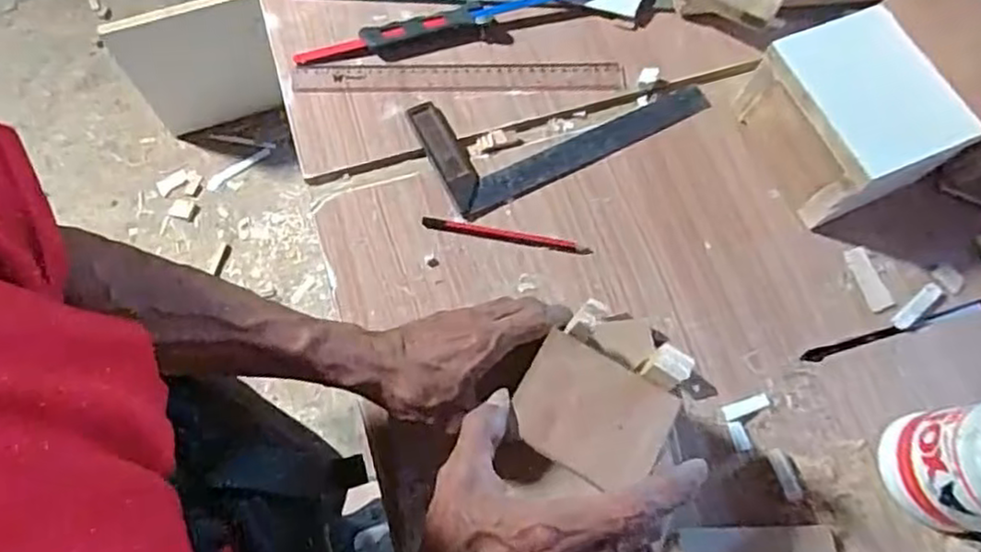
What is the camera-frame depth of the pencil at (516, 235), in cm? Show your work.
Edge pixels: (421, 221), (590, 251)
Actual span across the view ≈ 14.4 cm
Span in pixels = √((590 − 421)² + (251 − 221)²) = 172 px
Focal length ≈ 690 px
Depth = focal length × actual span ÷ span in pixels = 690 × 14.4 ÷ 172 = 57.8 cm
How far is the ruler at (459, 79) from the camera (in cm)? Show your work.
Edge pixels: (291, 79), (625, 77)
Actual span across the view ≈ 30.9 cm
Span in pixels = √((625 − 291)² + (79 − 77)²) = 334 px
Depth = focal length × actual span ÷ span in pixels = 690 × 30.9 ÷ 334 = 63.8 cm
